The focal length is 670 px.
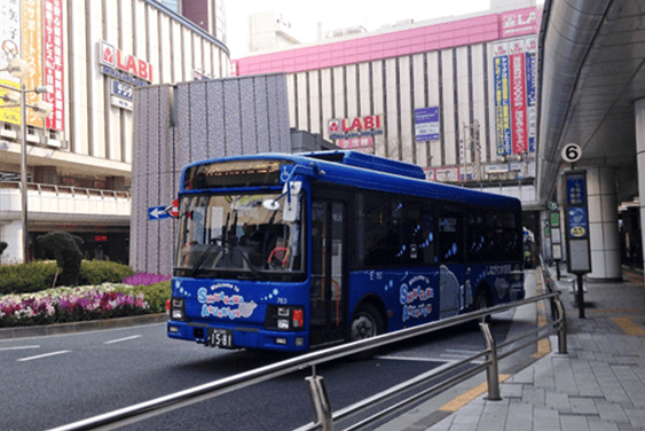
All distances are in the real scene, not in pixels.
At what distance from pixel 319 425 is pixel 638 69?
8.26 metres

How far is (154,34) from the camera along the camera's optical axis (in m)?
55.0

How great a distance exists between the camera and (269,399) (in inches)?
249

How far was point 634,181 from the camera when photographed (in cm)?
2914

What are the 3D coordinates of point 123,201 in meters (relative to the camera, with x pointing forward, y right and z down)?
(45.57, -13.48, -0.97)

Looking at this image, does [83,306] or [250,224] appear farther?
[83,306]

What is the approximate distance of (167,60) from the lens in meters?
56.9

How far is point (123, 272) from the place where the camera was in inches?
852

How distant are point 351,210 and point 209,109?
1374 centimetres

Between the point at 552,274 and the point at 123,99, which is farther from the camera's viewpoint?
the point at 123,99

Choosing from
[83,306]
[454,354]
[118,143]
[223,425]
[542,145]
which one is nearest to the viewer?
[223,425]

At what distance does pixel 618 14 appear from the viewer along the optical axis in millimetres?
6999

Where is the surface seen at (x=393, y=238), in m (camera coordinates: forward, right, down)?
(10.10, 1.07, 0.35)

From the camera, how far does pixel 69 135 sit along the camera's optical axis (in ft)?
148

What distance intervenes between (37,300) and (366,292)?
7886 mm

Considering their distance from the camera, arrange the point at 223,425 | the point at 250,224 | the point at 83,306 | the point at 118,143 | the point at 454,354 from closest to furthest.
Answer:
the point at 223,425, the point at 250,224, the point at 454,354, the point at 83,306, the point at 118,143

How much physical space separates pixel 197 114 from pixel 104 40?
3018cm

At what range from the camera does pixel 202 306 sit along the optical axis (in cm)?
869

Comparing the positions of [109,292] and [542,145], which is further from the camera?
[542,145]

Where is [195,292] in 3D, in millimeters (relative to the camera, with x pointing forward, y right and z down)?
(8744, -1649, 1003)

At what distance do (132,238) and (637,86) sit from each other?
1592 centimetres

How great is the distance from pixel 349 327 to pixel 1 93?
118ft

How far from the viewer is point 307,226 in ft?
27.4
